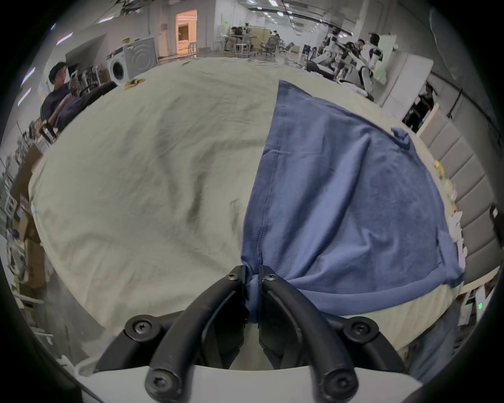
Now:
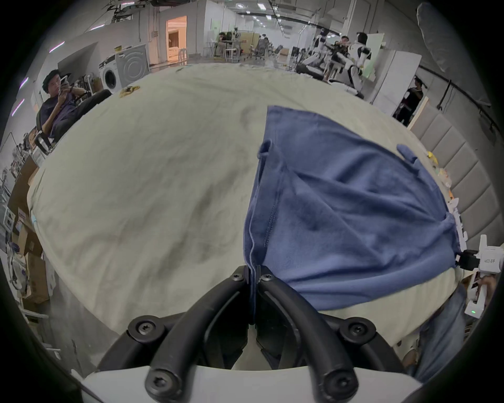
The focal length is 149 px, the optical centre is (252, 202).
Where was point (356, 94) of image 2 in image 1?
[366, 95]
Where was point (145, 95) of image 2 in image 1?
[150, 87]
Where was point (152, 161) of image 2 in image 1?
[152, 156]
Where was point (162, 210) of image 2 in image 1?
[158, 206]
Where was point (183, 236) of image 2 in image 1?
[177, 234]
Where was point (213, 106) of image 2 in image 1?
[216, 101]
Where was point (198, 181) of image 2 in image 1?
[195, 178]
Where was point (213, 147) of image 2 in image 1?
[213, 143]
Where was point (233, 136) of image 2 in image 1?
[234, 133]
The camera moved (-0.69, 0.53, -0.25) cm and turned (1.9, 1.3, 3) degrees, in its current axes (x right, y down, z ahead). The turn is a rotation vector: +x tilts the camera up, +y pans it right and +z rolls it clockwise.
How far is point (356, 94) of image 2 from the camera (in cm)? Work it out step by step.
Same point in image 1: (366, 95)
Lens distortion: too large to triangulate
Depth ~ 172.8 cm
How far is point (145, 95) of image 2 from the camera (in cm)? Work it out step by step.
Same point in image 1: (150, 87)
Lens distortion: too large to triangulate
Depth ~ 30.4 cm
